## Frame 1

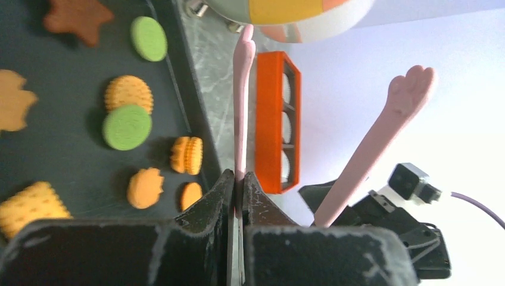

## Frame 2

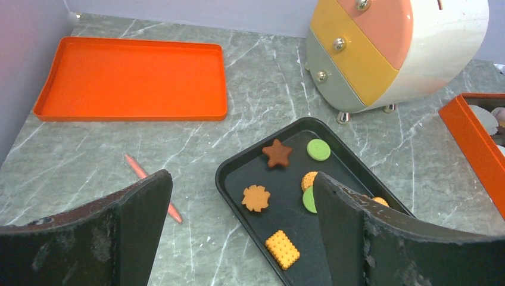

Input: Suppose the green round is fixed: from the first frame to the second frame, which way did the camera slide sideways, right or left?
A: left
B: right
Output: A
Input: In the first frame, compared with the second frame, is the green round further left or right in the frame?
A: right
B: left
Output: B
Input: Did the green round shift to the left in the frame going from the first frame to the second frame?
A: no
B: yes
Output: A
